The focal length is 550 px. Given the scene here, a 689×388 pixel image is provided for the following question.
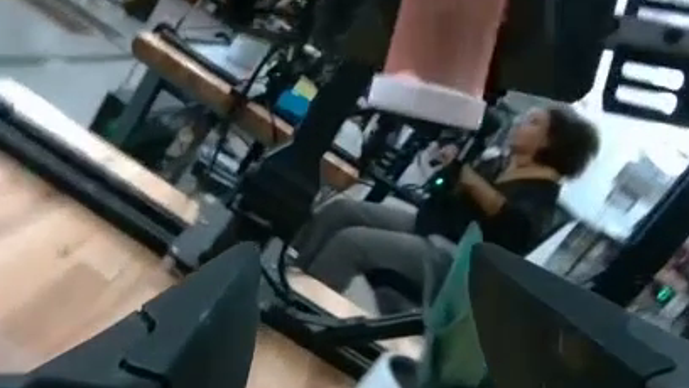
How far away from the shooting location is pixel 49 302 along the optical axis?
1.436ft

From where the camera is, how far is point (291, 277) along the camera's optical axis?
69.3cm

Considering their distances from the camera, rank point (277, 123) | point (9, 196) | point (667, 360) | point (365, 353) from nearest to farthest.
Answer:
point (667, 360)
point (9, 196)
point (365, 353)
point (277, 123)

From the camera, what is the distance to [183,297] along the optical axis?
8.0 centimetres

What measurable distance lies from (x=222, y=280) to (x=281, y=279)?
548 mm

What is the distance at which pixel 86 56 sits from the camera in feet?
12.315

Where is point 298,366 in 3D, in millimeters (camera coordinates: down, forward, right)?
(179, 572, -49)

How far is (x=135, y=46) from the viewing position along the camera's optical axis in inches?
61.14

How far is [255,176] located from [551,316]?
0.521 meters

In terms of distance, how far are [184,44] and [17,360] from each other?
1550mm

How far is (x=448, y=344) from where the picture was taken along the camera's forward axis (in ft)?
1.630

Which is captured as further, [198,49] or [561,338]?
[198,49]

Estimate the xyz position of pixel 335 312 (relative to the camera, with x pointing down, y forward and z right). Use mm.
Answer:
(145, 676, -12)

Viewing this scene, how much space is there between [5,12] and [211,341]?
4.322 m

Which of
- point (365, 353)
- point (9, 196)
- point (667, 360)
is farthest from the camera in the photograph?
point (365, 353)

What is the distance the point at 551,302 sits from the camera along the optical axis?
8.0 centimetres

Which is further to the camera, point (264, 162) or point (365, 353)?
point (365, 353)

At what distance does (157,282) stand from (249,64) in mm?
1541

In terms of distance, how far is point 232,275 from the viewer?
88 millimetres

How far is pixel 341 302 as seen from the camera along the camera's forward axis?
0.708 metres

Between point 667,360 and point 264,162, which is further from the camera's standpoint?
point 264,162

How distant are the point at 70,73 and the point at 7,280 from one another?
10.801 ft

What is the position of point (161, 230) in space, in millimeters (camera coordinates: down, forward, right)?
(41, 609, -207)
